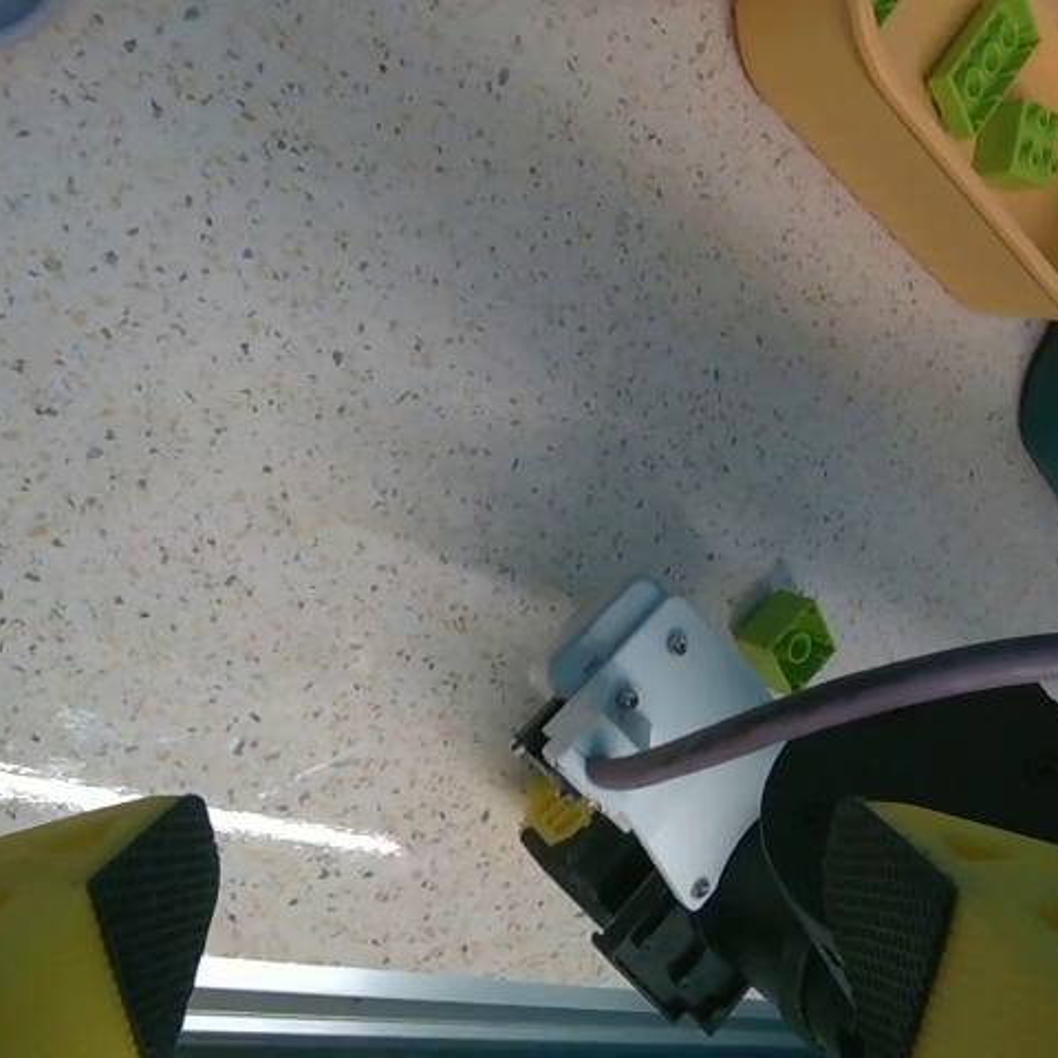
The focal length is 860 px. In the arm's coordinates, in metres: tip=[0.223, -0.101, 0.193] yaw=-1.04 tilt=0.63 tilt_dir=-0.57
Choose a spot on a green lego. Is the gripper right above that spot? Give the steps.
Green lego: at (986, 56)
Where the gripper would land: (175, 540)
Gap right in the picture ≈ 0.338 m
Gap up in the picture ≈ 0.177 m
Picture right, in the arm's axes = (cos(yaw), sin(yaw)) = (cos(-1.04), sin(-1.04)) = (0.506, -0.862)
Picture up, in the arm's axes = (-sin(yaw), cos(yaw)) = (0.862, 0.506)
Move = gap right × picture right + gap up × picture up = 0.338 × (0.506, -0.862) + 0.177 × (0.862, 0.506) = (0.324, -0.202) m
New position = tip + move = (0.223, -0.101) + (0.324, -0.202) = (0.547, -0.303) m
Length of the move = √(0.324² + (-0.202)²) = 0.382 m
Lined up (within 0.02 m)? 0.382 ≥ 0.02, so no
